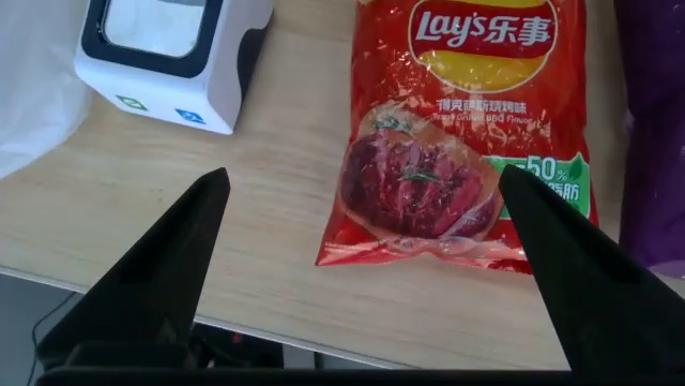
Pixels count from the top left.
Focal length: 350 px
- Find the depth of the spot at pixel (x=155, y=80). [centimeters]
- 21.0 centimeters
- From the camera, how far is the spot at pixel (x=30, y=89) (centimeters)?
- 22.7 centimeters
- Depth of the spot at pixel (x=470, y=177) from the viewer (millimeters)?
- 186 millimeters
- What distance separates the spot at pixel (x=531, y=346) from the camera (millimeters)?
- 229 millimeters
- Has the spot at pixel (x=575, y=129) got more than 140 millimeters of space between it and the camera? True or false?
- True
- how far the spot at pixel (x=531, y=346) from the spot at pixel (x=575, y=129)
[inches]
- 5.6 inches
